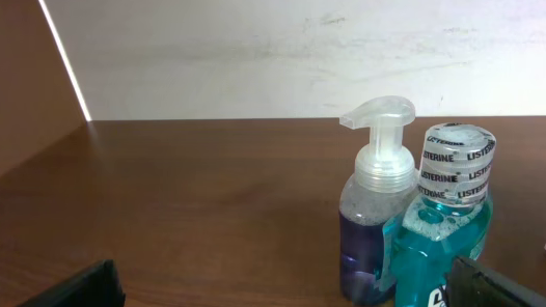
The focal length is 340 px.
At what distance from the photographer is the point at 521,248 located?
1.014 feet

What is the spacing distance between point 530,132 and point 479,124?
2.85 inches

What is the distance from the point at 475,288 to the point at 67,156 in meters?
0.671

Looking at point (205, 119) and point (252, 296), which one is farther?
point (205, 119)

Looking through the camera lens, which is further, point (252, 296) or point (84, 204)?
point (84, 204)

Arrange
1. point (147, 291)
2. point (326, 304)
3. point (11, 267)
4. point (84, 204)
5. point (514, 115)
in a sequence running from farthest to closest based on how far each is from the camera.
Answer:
point (514, 115) > point (84, 204) > point (11, 267) > point (147, 291) > point (326, 304)

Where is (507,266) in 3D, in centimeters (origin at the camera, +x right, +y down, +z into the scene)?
(21.3, 10.2, 29.4)

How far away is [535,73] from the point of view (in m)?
0.516

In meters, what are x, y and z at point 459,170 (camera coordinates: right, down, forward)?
(0.084, 0.008, 0.148)

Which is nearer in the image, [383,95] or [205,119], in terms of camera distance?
[383,95]

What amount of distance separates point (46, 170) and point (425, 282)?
0.604m

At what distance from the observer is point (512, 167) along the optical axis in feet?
1.396

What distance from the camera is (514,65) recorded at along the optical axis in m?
0.517

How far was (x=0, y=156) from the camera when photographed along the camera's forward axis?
0.572 metres

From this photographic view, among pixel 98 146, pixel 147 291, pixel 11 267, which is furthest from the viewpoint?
pixel 98 146

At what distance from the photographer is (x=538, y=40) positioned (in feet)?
1.620

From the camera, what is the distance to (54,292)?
2.94 inches

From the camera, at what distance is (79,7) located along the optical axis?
632 mm

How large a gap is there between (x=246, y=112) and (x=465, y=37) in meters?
0.394

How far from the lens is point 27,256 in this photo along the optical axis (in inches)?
15.03

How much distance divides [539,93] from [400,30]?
25.3 centimetres

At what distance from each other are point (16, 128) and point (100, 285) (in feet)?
2.149

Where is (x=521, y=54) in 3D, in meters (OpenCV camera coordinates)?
(0.389, -0.155, 0.508)
